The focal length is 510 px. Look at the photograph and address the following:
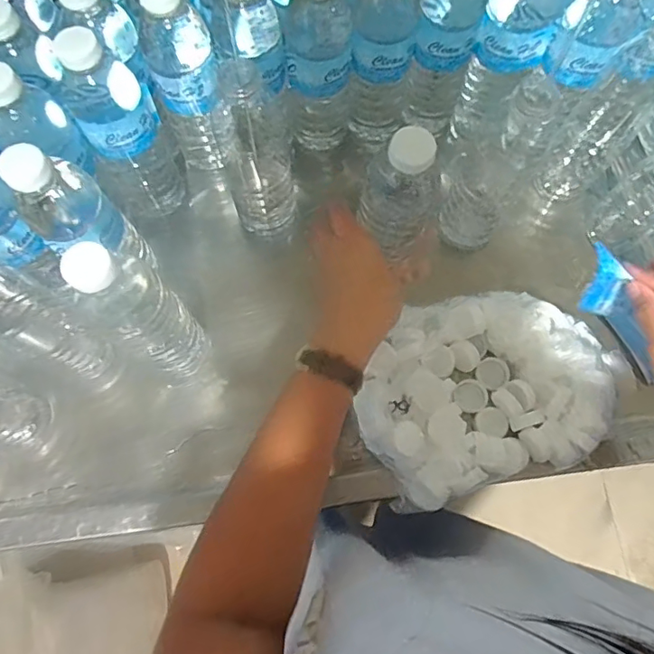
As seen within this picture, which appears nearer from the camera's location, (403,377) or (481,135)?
(403,377)

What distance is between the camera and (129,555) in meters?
0.944

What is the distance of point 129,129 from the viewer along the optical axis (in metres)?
0.426

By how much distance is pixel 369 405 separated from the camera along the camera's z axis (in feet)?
1.505

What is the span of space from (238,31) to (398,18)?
5.45 inches

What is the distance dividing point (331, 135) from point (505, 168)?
8.14 inches

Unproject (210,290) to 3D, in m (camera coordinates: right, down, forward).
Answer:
(-0.127, -0.040, 0.551)

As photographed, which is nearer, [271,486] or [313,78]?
[271,486]

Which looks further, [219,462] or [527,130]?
[527,130]

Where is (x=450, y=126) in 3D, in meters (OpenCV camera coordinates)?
(0.144, -0.234, 0.594)

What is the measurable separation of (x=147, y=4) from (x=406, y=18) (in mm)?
213

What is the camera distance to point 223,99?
1.547 ft

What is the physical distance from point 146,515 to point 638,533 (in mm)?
1293

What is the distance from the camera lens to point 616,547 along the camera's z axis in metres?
1.280

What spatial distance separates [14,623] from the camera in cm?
64.6

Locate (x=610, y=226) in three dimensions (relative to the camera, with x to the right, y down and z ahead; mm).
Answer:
(301, -107, 541)

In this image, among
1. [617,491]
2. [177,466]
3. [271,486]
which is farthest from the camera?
[617,491]

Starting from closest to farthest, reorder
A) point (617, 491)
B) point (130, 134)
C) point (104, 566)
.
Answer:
point (130, 134), point (104, 566), point (617, 491)

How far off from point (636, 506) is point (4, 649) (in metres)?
1.348

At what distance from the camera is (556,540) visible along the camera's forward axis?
129.4cm

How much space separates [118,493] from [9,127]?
1.064ft

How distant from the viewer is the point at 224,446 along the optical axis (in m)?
0.498

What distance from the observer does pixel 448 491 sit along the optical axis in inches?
17.12
